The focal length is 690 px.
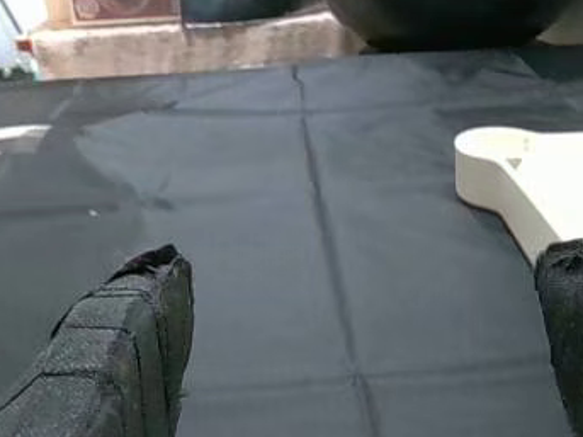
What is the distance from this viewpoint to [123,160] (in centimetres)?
53.4

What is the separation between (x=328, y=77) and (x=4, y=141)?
317mm

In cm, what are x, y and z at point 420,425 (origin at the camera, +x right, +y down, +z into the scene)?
(4.9, 7.8, 26.5)

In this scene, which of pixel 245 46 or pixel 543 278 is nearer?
pixel 543 278

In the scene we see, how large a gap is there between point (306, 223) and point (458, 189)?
0.330 ft

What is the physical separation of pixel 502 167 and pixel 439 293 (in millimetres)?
101

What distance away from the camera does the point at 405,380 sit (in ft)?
0.947

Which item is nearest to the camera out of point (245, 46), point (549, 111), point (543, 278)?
point (543, 278)

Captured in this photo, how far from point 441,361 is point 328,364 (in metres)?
0.048

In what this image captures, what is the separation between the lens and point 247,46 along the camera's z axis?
112.9 centimetres

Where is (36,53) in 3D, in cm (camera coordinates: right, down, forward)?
(-40.4, -26.3, 110.9)

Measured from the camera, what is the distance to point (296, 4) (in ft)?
3.881

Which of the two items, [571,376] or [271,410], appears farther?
[271,410]

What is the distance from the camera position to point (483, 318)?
0.324 m

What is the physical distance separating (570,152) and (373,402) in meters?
0.215

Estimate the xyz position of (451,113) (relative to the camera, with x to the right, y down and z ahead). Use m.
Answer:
(0.140, -0.093, 0.602)

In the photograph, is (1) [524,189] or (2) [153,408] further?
(1) [524,189]

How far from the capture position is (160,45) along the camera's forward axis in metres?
1.121

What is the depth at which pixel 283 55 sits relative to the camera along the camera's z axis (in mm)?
1151

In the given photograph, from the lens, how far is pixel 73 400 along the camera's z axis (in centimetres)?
6.9

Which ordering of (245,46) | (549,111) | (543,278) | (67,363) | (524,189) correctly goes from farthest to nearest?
(245,46)
(549,111)
(524,189)
(543,278)
(67,363)

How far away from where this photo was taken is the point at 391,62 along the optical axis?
0.743 m

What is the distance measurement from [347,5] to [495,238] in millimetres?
562
